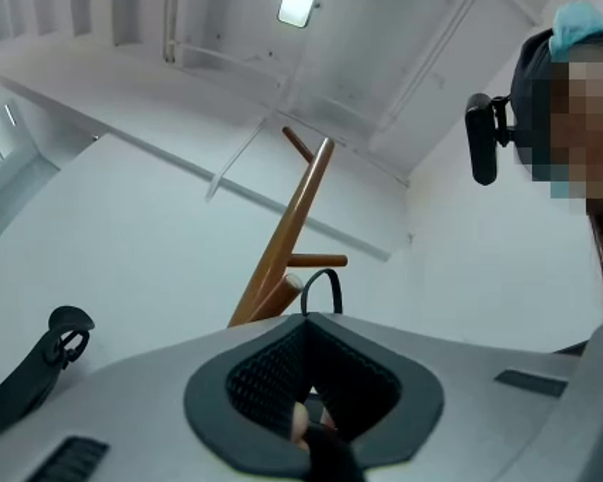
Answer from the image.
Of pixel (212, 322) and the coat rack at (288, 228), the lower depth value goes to the coat rack at (288, 228).
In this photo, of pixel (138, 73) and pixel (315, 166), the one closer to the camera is pixel (315, 166).
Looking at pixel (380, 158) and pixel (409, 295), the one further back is pixel (380, 158).
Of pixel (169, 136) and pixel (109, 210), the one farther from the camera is pixel (169, 136).
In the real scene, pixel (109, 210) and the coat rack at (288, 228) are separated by 1.269 m, point to point.
